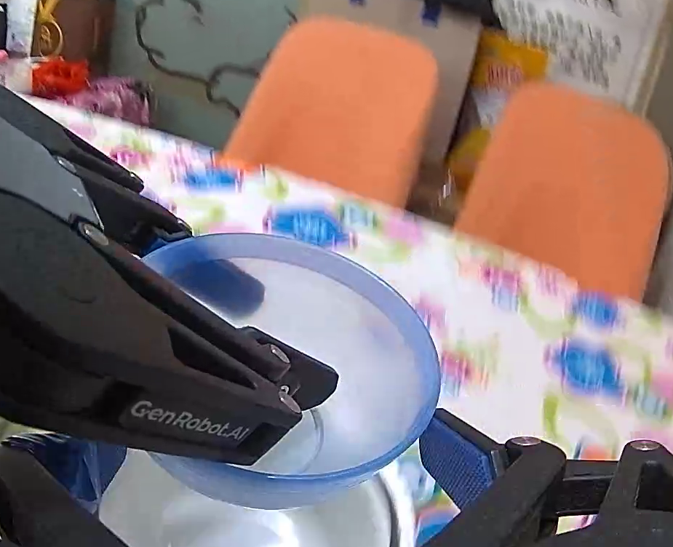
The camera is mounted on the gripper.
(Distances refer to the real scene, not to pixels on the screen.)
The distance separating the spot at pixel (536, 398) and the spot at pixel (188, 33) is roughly 158.5cm.
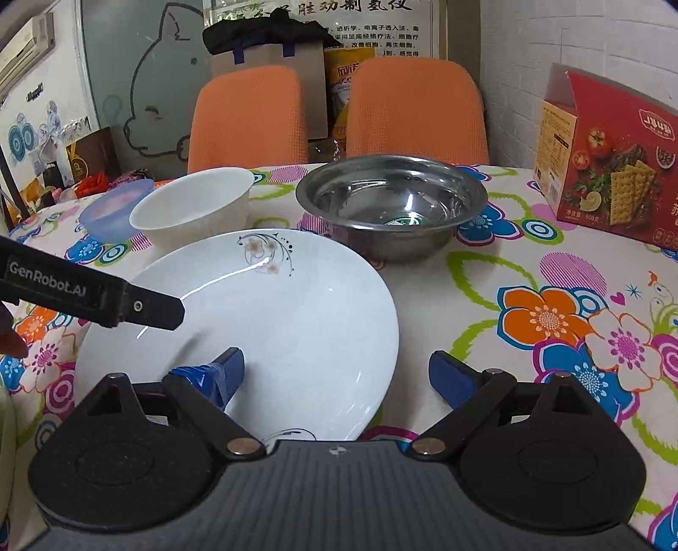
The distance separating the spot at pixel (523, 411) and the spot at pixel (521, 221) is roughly 23.4cm.
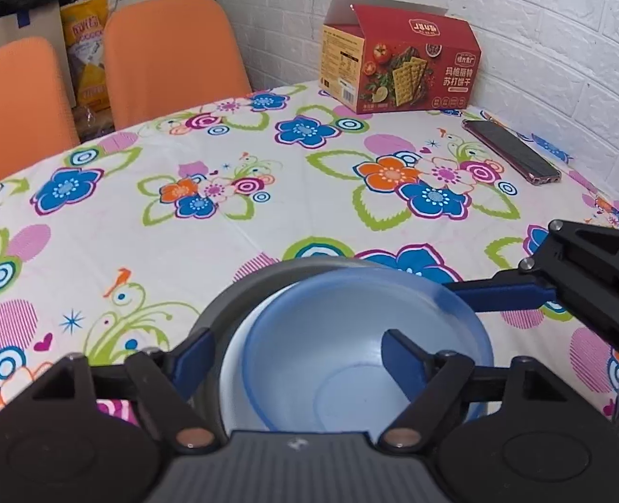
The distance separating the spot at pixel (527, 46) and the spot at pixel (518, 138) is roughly 15.4cm.
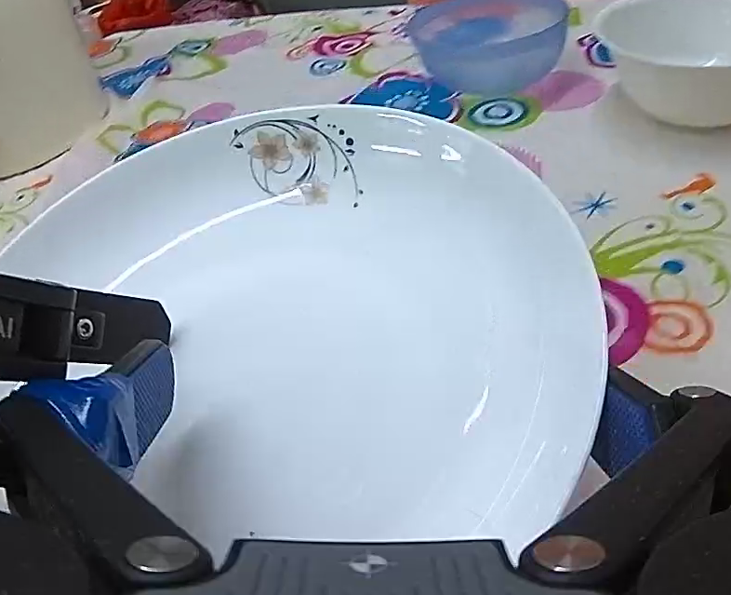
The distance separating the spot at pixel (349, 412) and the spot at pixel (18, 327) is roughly 7.3cm.
